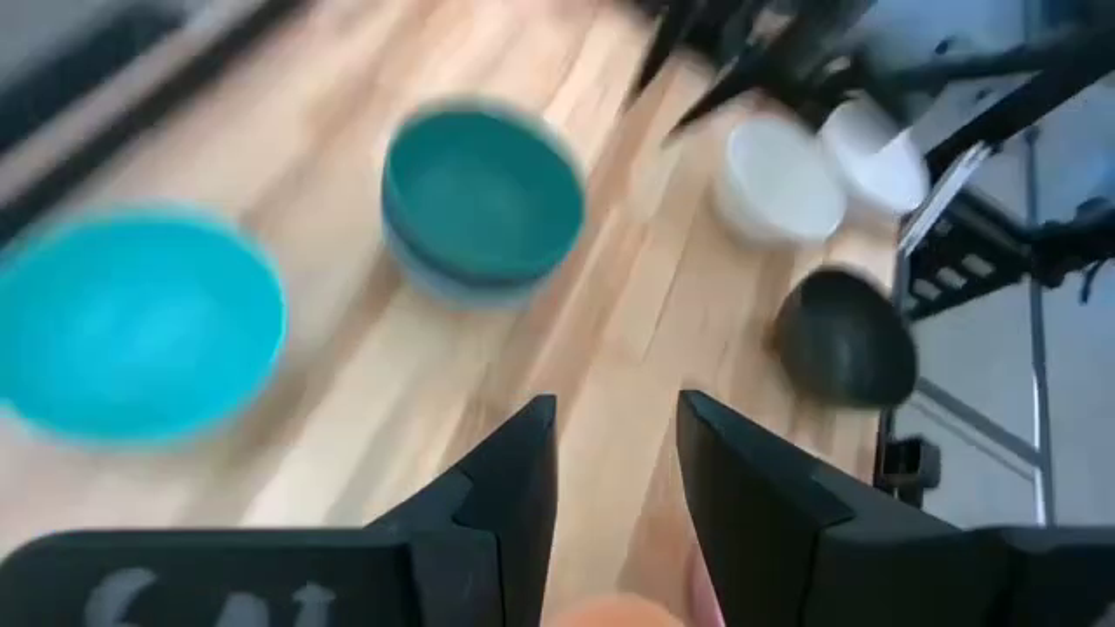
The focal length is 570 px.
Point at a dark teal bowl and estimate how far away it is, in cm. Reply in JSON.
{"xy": [481, 182], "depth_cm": 45.5}
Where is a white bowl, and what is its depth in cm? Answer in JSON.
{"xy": [779, 192], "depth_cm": 64.5}
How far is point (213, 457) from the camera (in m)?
0.37
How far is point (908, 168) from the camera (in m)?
0.70
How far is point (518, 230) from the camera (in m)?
0.45
